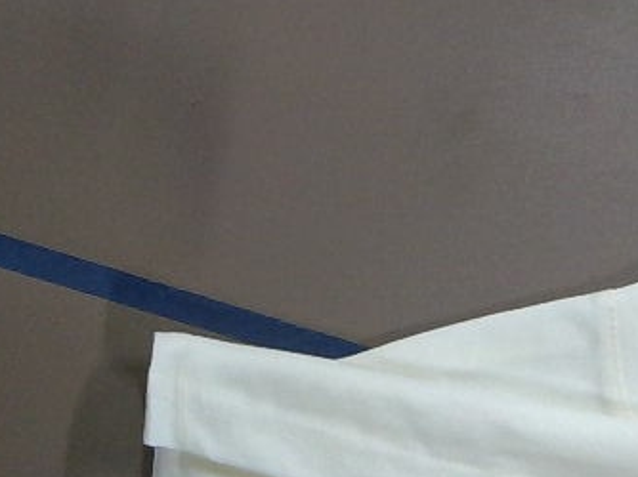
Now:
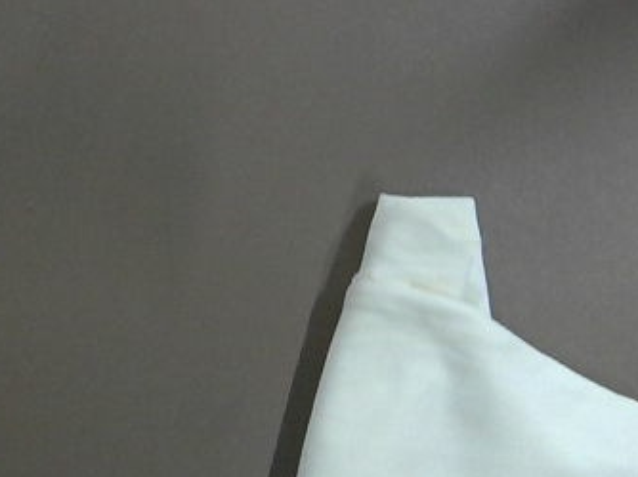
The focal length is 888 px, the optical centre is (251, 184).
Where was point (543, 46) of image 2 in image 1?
out of view
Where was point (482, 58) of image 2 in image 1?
out of view
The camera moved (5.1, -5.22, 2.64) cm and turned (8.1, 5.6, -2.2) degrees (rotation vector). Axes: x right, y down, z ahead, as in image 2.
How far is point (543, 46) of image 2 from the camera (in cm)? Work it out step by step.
In image 1: out of view, so can't triangulate
Depth ≈ 35.1 cm
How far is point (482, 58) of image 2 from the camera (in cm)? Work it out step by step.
In image 1: out of view, so can't triangulate
Depth ≈ 34.3 cm
